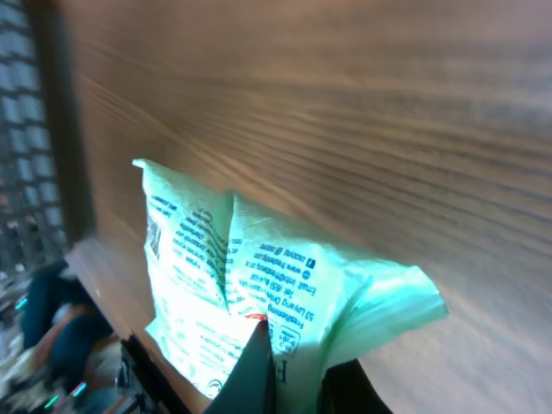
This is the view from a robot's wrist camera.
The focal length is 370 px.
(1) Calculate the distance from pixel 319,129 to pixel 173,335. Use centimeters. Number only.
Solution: 13.4
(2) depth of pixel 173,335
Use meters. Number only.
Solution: 0.130
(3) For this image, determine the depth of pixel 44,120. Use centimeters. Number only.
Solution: 47.7
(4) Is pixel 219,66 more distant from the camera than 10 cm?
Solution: yes
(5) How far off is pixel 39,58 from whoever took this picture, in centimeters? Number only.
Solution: 45.6
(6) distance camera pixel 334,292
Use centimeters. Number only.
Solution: 8.2
